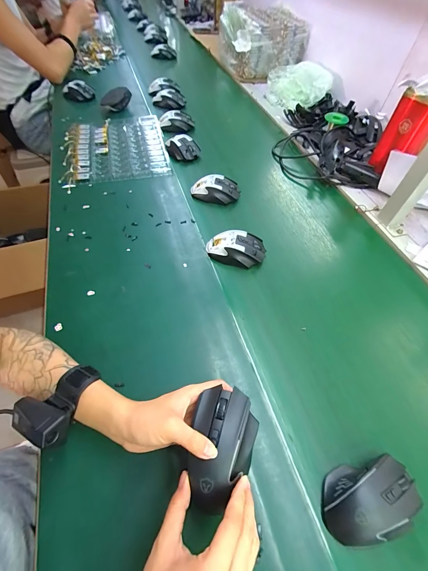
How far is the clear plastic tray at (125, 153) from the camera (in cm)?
74.8
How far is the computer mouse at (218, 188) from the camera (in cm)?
65.2
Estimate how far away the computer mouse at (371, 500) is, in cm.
31.1
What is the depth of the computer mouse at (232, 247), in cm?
53.4
